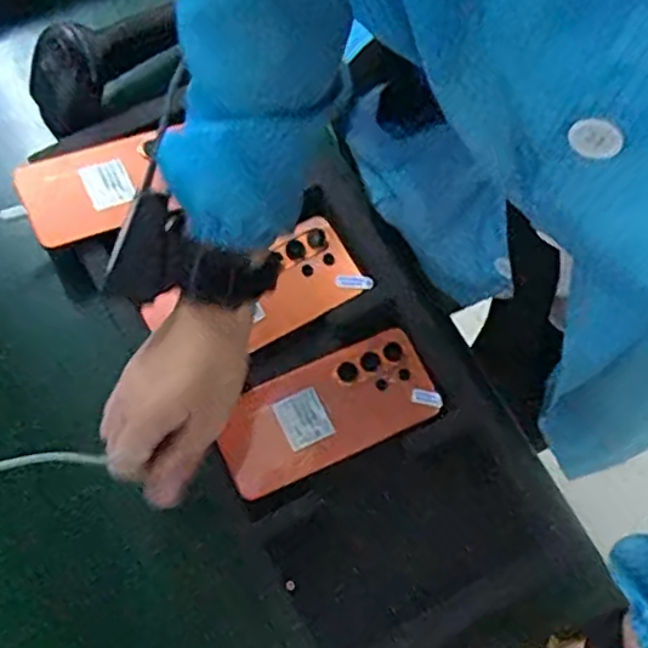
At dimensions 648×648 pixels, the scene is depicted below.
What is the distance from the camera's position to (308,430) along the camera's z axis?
0.554m

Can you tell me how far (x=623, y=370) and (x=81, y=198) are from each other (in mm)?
422

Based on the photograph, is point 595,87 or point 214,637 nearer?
point 595,87

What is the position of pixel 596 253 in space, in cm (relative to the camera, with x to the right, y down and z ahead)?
(12.4, -3.2, 34.4)

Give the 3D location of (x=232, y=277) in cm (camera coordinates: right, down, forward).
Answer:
(-5.5, -2.7, 43.9)

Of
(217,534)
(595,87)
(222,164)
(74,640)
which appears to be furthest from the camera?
(217,534)

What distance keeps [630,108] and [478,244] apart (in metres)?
0.238

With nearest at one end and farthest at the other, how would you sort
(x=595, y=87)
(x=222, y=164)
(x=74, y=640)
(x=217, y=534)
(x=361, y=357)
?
(x=595, y=87)
(x=222, y=164)
(x=74, y=640)
(x=217, y=534)
(x=361, y=357)

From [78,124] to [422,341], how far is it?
341mm

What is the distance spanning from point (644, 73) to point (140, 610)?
0.432 metres

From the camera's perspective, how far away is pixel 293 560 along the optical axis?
20.85 inches

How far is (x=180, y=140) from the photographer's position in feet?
1.373

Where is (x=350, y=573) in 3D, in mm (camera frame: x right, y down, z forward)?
(19, 184, 535)

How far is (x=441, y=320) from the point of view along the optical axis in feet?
1.909

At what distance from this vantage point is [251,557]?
522 millimetres

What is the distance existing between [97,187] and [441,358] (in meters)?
0.303

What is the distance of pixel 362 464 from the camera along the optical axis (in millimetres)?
551

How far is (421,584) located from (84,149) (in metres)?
0.429

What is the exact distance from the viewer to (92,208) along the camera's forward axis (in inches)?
22.84

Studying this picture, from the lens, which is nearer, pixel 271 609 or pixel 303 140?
pixel 303 140

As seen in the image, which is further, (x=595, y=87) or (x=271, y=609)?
(x=271, y=609)

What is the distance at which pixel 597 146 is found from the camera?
0.287 m

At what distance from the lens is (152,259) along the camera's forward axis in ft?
1.489
